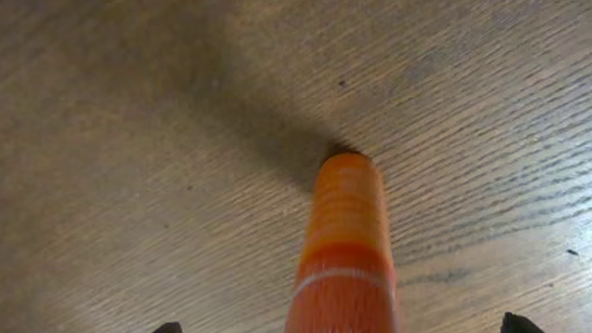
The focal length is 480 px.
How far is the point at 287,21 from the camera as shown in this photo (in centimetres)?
17.9

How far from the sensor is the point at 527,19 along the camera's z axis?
6.67 inches

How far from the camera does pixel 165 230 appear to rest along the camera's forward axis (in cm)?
21.6

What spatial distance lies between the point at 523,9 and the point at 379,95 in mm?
60

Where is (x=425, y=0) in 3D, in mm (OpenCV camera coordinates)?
(47, -60, 171)

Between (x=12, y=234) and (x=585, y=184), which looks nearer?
(x=585, y=184)

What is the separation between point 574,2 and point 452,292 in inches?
5.03

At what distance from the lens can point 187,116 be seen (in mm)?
196

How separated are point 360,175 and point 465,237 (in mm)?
62

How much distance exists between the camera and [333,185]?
16.7 cm

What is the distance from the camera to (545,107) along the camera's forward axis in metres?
0.179

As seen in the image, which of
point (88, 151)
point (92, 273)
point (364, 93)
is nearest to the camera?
point (364, 93)

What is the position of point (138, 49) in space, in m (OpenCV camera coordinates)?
(-0.060, -0.045, 0.189)

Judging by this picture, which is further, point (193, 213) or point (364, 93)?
point (193, 213)

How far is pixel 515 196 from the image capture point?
0.632 feet

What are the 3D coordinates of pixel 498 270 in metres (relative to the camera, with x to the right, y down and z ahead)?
(0.089, 0.046, 0.205)

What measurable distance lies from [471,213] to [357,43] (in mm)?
85

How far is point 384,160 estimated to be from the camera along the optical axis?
0.194 metres

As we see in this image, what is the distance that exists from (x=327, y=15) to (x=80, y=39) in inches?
3.78

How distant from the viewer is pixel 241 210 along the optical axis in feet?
0.684

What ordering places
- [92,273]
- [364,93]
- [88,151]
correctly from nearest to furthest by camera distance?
[364,93]
[88,151]
[92,273]

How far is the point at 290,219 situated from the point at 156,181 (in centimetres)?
6.0

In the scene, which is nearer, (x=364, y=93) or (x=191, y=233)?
(x=364, y=93)
